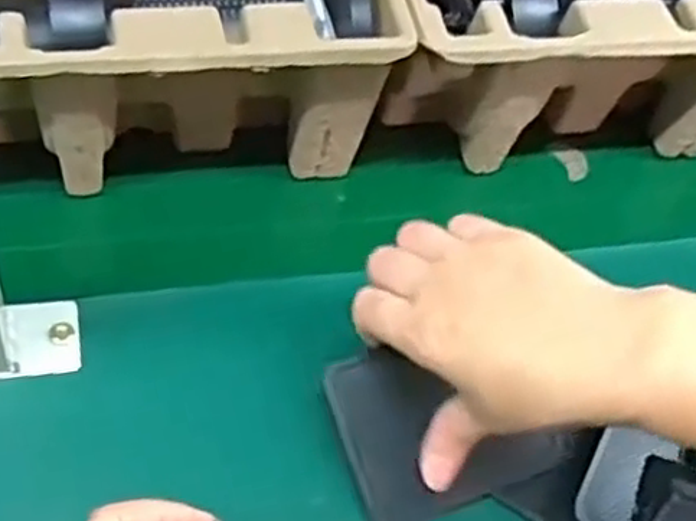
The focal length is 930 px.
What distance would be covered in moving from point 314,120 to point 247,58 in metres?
0.071

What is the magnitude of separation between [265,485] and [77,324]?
0.121 meters

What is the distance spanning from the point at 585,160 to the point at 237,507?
0.301 metres

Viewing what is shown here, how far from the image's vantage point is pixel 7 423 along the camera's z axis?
0.409 metres

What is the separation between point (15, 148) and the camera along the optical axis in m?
0.519

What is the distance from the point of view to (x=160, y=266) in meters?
0.529

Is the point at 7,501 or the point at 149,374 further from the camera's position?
the point at 149,374

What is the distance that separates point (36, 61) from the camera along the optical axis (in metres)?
0.404

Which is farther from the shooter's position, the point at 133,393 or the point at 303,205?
the point at 303,205

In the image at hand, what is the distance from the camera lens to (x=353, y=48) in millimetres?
449

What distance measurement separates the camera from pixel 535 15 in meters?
0.501

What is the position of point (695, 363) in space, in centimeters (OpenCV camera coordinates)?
(11.7, 3.6, 32.4)

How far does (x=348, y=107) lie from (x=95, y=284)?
17.3 centimetres

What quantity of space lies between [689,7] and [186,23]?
0.261 meters

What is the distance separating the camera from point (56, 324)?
0.432m

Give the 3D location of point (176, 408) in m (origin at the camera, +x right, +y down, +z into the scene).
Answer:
(-0.085, 0.073, 0.452)

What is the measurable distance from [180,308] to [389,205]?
0.145 meters

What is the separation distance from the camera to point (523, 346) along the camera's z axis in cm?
35.3

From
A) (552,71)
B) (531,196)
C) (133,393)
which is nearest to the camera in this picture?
(133,393)

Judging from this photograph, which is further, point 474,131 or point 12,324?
point 474,131

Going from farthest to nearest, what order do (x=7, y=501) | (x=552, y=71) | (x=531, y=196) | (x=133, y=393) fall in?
(x=531, y=196)
(x=552, y=71)
(x=133, y=393)
(x=7, y=501)

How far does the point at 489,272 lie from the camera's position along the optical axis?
380 mm

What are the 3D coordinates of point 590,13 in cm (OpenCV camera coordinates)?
(11.9, -12.2, 48.6)
